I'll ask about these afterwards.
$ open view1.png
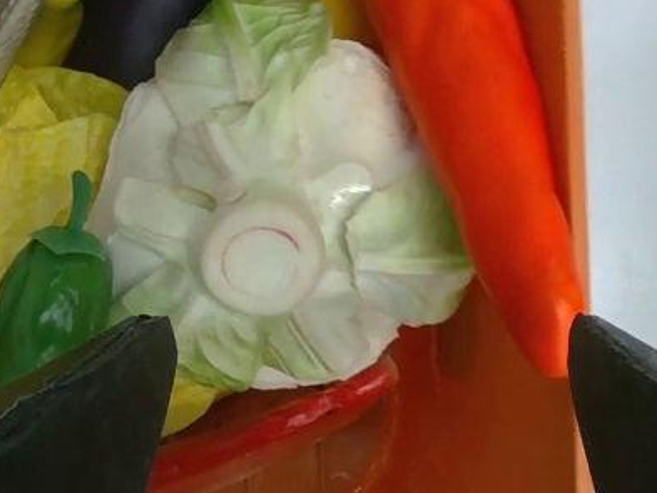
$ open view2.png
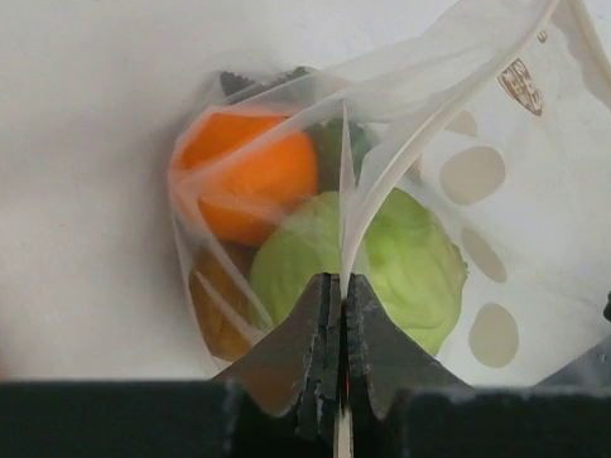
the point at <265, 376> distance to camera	0.08 m
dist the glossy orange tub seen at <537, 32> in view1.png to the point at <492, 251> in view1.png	0.06 m
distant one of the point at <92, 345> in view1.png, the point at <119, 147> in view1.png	the point at <119, 147> in view1.png
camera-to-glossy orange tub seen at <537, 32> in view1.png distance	0.19 m
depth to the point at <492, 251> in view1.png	0.17 m
